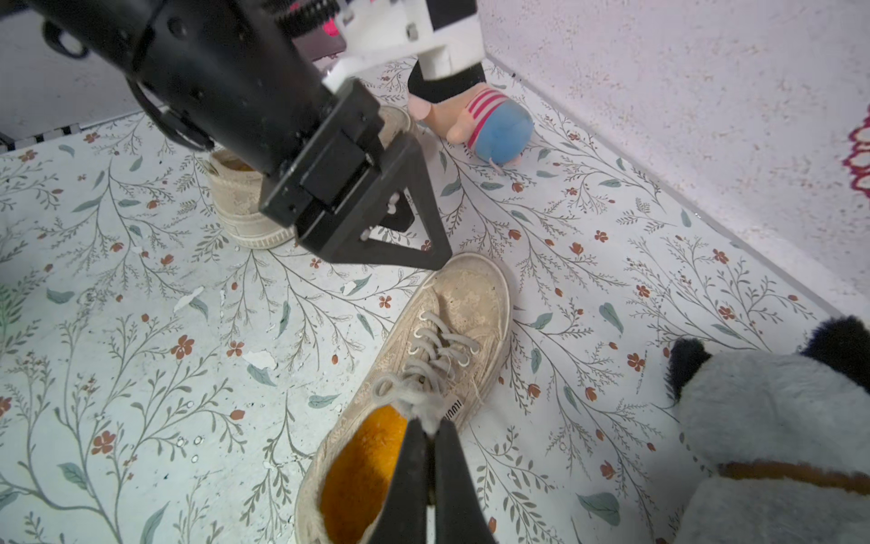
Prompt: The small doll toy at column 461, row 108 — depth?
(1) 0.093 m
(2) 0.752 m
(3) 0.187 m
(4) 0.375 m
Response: 4

